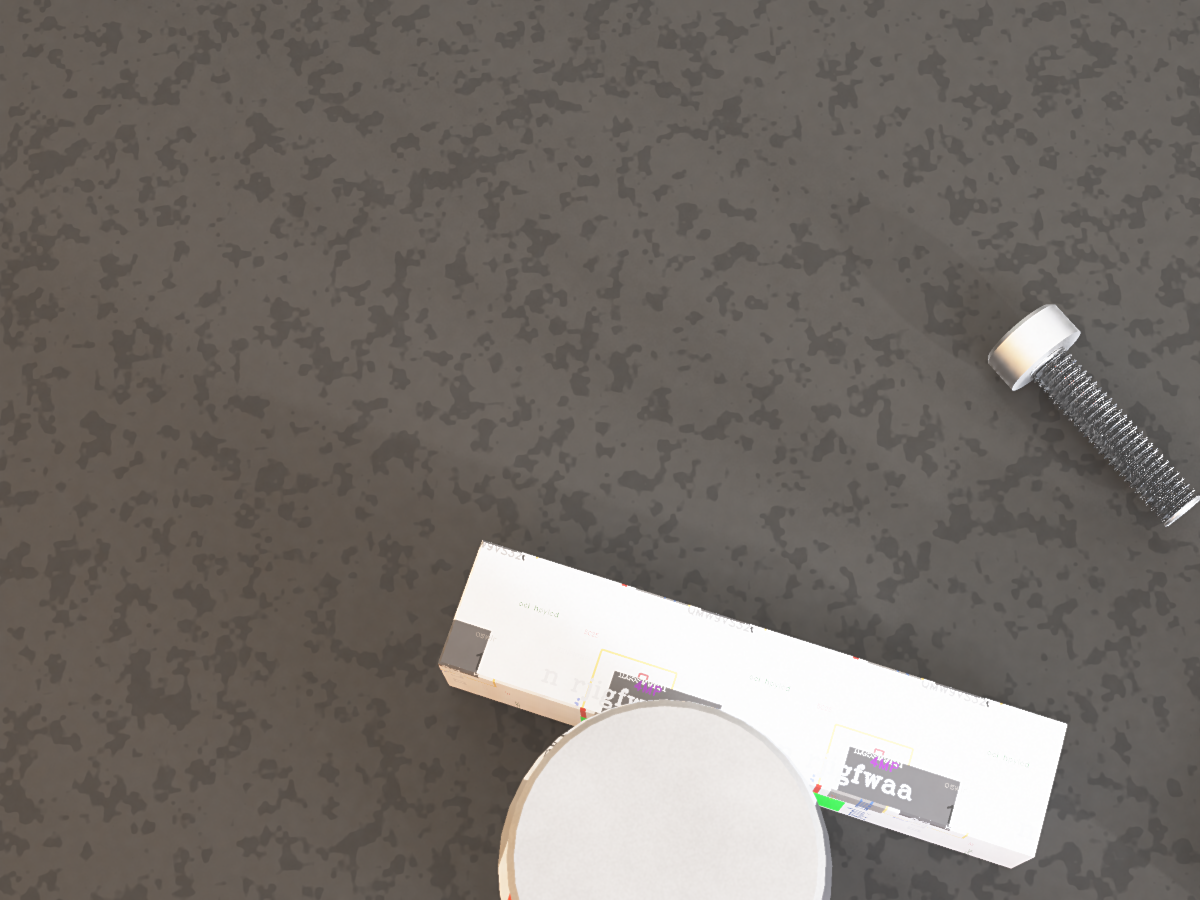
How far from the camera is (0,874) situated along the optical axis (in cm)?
58.8

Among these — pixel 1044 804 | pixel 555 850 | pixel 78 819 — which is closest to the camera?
pixel 555 850

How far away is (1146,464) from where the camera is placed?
0.602 m

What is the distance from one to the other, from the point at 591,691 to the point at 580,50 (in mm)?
256

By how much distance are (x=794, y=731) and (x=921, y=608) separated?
0.255 feet

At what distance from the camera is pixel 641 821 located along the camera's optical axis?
0.443 metres

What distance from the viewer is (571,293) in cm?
64.9

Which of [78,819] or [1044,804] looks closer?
[1044,804]

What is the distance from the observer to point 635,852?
1.445 feet

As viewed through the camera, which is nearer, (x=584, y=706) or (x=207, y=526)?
(x=584, y=706)

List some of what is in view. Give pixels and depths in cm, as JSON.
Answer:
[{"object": "bolt", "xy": [1086, 405], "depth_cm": 60.9}]

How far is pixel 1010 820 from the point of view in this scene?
549mm

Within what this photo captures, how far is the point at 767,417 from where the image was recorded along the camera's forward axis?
0.632m

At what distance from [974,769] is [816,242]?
204 millimetres

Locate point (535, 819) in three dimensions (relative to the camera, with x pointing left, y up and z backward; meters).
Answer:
(0.016, -0.092, -0.444)

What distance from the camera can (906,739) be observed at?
21.95 inches

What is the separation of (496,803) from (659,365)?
164mm

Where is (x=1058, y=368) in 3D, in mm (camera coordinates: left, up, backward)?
(-157, 28, -614)
